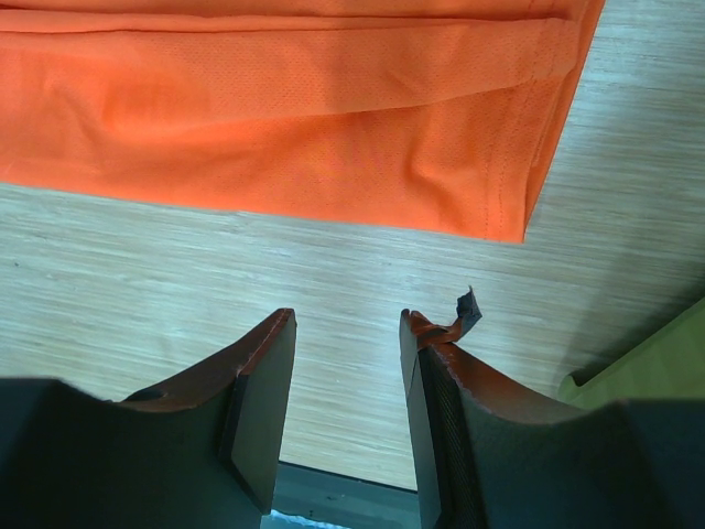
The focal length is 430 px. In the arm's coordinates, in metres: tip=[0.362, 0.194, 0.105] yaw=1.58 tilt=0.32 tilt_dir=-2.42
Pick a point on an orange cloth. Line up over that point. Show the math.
Orange cloth: at (404, 112)
Where the gripper would land: (382, 211)
Offset right in the picture ≈ 0.007 m
Offset up in the picture ≈ 0.048 m
Picture right, in the arm's axes = (cos(yaw), sin(yaw)) = (cos(1.58), sin(1.58)) = (-0.009, 1.000)
Picture up, in the arm's axes = (-sin(yaw), cos(yaw)) = (-1.000, -0.009)
Move = offset right * picture right + offset up * picture up = 0.007 * (-0.009, 1.000) + 0.048 * (-1.000, -0.009) = (-0.048, 0.007) m
Target = tip + move = (0.362, 0.194) + (-0.048, 0.007) = (0.314, 0.201) m
Length of the move = sqrt((-0.048)^2 + 0.007^2) = 0.049 m
Lined up before the move (within 0.02 m)? 0.049 >= 0.02, so no
